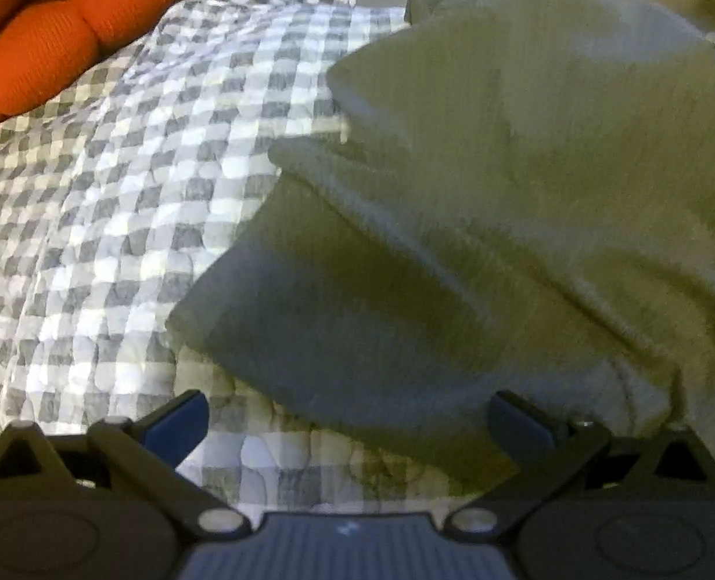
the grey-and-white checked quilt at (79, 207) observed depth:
26.7 centimeters
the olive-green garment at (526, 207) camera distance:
19.0 centimeters
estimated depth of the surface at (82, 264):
24.2 centimeters
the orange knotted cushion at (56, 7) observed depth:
27.5 centimeters
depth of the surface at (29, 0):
25.9 centimeters
